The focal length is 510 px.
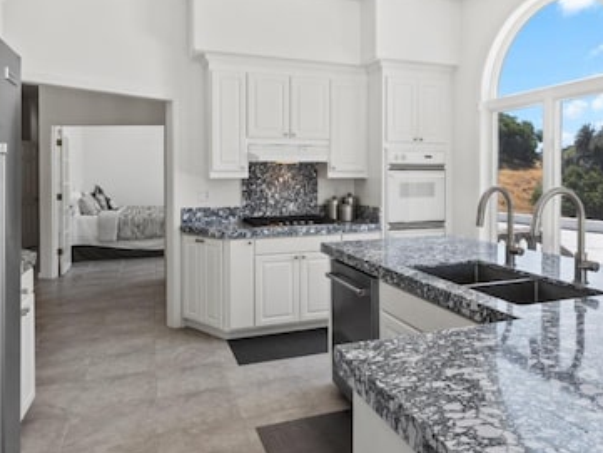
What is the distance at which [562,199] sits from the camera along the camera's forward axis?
3.62 m

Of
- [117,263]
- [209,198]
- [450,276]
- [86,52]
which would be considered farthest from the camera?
[117,263]

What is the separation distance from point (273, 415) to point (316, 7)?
3335mm

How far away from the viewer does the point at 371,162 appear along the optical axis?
4640mm

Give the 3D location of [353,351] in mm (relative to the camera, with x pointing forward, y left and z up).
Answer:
(1077, -113, -263)

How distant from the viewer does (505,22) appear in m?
3.92

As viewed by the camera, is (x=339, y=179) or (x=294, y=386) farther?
(x=339, y=179)

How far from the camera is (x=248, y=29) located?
4.16 metres

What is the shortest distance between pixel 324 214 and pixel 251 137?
110 cm

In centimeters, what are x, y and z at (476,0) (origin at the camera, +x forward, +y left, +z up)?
(424, -154, 198)

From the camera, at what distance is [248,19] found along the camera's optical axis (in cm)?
416

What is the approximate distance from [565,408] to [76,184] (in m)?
8.97

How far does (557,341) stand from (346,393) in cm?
200

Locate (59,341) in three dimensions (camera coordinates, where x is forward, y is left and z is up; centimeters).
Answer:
(413, 185, -88)

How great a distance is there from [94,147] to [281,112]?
19.5ft

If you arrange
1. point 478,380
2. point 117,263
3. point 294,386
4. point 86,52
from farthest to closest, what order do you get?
point 117,263
point 86,52
point 294,386
point 478,380

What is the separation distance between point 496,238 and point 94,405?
3372 mm

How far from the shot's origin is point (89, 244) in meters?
7.86

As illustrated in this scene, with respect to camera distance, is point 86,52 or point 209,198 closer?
point 86,52

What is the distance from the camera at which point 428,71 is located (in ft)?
14.8

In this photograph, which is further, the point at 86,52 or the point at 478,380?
the point at 86,52

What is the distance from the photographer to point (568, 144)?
3554 millimetres

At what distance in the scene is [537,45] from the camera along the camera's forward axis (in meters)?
3.79
